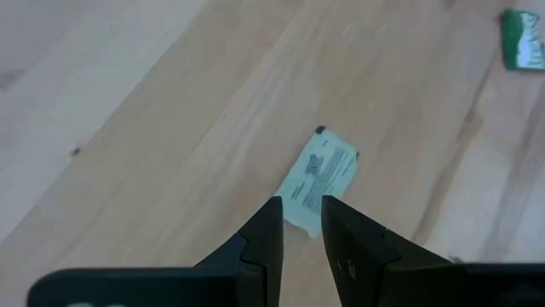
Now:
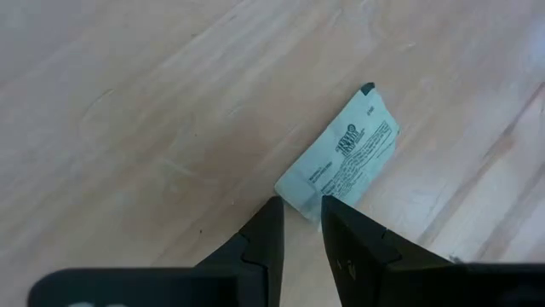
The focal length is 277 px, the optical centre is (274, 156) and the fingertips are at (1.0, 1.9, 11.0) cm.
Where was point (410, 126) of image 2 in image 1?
[367, 147]
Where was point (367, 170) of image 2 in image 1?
[337, 184]
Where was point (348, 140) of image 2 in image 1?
[313, 165]
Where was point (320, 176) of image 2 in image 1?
[299, 192]
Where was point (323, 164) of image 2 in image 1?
[299, 184]
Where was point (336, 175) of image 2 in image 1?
[311, 191]
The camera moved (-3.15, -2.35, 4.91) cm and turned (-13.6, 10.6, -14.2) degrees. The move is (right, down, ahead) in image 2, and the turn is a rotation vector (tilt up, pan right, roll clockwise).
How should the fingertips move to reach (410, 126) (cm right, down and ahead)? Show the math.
Match in image 1: (367, 147)
Lens distortion: small
Corrected for the turn = (367, 147) rotated by (13.6, -10.6, 14.2) degrees = (322, 99)
Shift in x = 322 - 410 = -88 px
Pixels from centre = 322 - 274 = 48 px
Depth = (focal length * move right - pixels from centre * move ahead) / shift = (277 * (-3.15) - 48 * 4.91) / (-88) = (-872.55 - 235.68) / (-88) = -1108.23 / (-88) = 12.6 cm
Right of the camera = (x - centre x) * depth / focal length = (410 - 274) * 12.6 / 277 = 6.2 cm
Down from the camera = (y - centre y) * depth / focal length = (126 - 156) * 12.6 / 277 = -1.4 cm
Offset = (right, down, depth) - fingertips = (6.2, -1.4, 12.6) - (1.0, 1.9, 11.0) = (5.2, -3.3, 1.6) cm
Between the fingers? no
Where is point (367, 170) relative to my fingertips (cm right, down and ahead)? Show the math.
Match in image 1: (337, 184)
Lens distortion: small
Corrected for the turn = (337, 184) rotated by (13.6, -10.6, 14.2) degrees = (284, 127)
Shift in x = 284 - 367 = -83 px
Pixels from centre = 284 - 274 = 10 px
Depth = (focal length * move right - pixels from centre * move ahead) / shift = (277 * (-3.15) - 10 * 4.91) / (-83) = (-872.55 - 49.1) / (-83) = -921.65 / (-83) = 11.1 cm
Right of the camera = (x - centre x) * depth / focal length = (367 - 274) * 11.1 / 277 = 3.7 cm
Down from the camera = (y - centre y) * depth / focal length = (170 - 156) * 11.1 / 277 = 0.6 cm
Offset = (right, down, depth) - fingertips = (3.7, 0.6, 11.1) - (1.0, 1.9, 11.0) = (2.7, -1.3, 0.1) cm
Between the fingers? maybe
